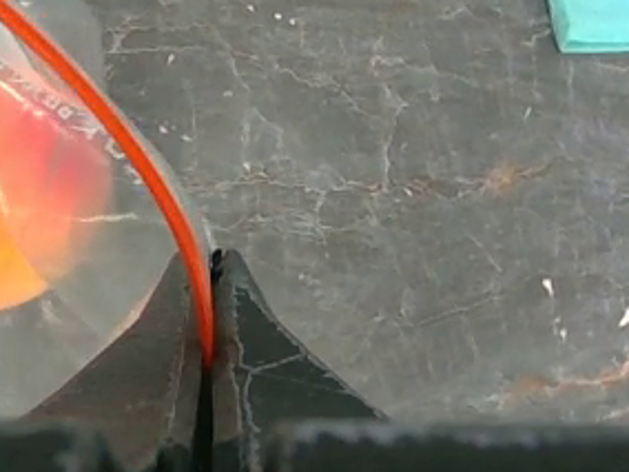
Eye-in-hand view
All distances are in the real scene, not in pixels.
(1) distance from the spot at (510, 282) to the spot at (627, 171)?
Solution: 91 millimeters.
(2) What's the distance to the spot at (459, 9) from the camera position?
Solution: 431 millimeters.
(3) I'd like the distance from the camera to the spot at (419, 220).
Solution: 416 millimeters.
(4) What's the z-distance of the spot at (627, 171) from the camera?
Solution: 460 millimeters.
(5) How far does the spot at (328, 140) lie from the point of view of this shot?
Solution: 402 millimeters.
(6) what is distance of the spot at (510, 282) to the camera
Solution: 431 millimeters.
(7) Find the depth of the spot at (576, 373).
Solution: 441 millimeters.
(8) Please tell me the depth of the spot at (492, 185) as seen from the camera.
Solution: 432 millimeters.
